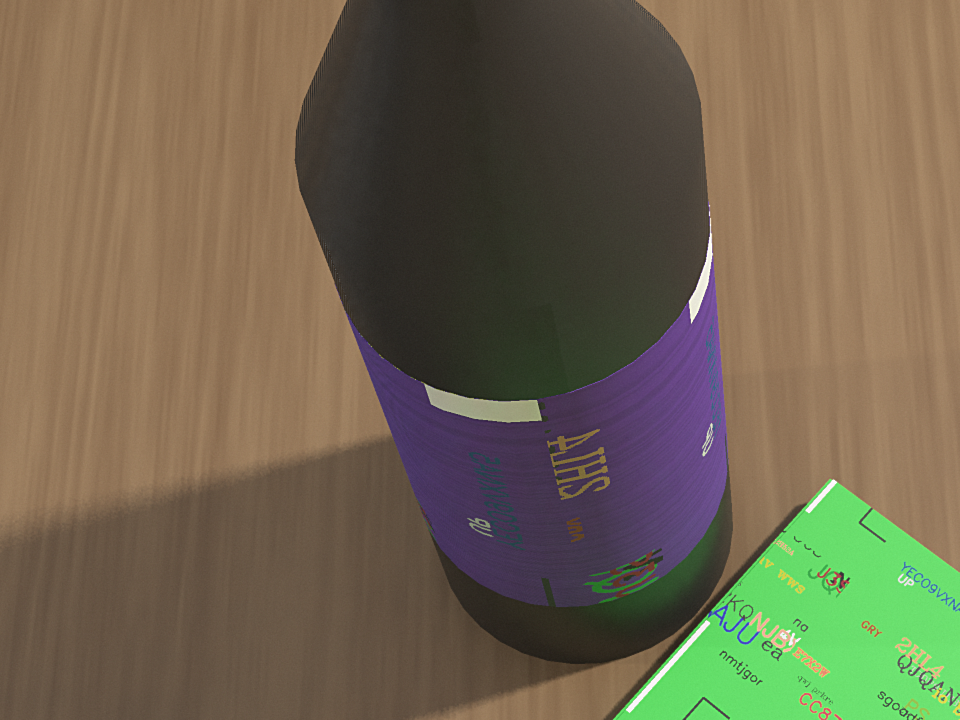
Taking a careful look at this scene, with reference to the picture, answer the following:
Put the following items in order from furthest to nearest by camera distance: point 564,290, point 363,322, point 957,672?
point 957,672 → point 363,322 → point 564,290

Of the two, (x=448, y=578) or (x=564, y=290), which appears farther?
(x=448, y=578)

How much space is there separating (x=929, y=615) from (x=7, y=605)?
0.775ft

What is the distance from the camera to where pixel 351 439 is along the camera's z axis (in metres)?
0.609

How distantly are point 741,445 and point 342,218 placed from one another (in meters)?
0.210

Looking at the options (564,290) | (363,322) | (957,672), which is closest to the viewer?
(564,290)

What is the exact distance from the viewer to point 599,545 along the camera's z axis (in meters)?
0.506

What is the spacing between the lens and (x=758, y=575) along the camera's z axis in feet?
1.851

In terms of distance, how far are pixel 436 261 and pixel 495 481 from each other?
3.35 inches

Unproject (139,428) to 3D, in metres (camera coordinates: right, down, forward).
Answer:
(-0.092, 0.018, 0.618)

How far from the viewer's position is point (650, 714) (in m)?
0.552

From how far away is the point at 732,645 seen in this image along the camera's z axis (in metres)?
0.557

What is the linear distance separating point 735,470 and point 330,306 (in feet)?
0.397

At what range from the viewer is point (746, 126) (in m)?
0.637

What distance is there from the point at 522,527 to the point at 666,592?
0.065m

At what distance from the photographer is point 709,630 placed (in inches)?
22.02

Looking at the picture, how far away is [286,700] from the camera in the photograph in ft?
1.895

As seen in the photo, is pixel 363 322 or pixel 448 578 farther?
pixel 448 578

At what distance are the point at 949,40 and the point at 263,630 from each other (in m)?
0.251

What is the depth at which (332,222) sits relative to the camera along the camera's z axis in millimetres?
414

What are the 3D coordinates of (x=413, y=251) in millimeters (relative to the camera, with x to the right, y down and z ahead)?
(-12, -19, 403)

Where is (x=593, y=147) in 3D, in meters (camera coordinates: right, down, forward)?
(0.019, -0.036, 0.393)

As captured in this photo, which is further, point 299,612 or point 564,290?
point 299,612
